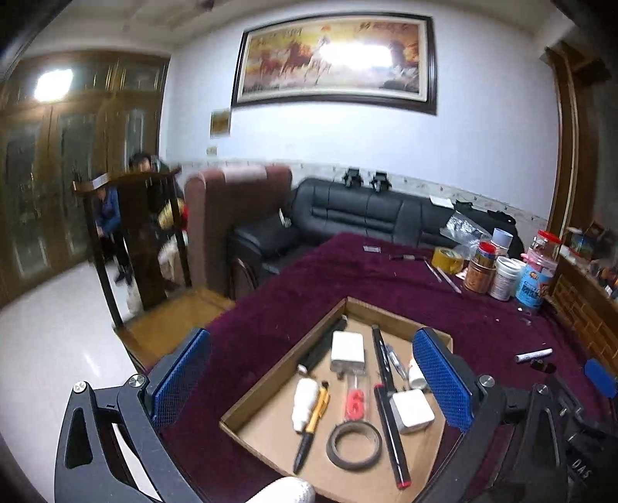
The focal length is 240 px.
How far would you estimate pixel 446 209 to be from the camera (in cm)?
140.1

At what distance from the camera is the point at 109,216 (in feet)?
4.634

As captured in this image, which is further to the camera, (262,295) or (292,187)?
(292,187)

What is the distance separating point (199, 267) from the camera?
4.361 ft

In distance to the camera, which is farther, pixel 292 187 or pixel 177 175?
pixel 292 187

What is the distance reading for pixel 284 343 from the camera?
1.089ft

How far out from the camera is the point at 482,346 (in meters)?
0.337

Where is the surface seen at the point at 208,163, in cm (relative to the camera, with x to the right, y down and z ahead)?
(-106.8, -103.2, 220.1)

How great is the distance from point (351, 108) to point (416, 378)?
186.4cm

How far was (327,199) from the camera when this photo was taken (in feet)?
5.359

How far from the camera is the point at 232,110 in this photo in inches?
74.73

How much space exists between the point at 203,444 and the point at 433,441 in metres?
0.241

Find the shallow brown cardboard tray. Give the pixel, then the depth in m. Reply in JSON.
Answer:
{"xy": [286, 364], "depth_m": 0.266}

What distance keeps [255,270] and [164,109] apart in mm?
2586

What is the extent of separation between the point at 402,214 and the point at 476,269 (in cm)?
102.8

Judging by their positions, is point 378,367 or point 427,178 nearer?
point 378,367

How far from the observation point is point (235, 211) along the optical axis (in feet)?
4.560

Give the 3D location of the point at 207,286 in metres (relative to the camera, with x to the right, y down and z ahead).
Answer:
(-0.628, 0.153, 1.369)
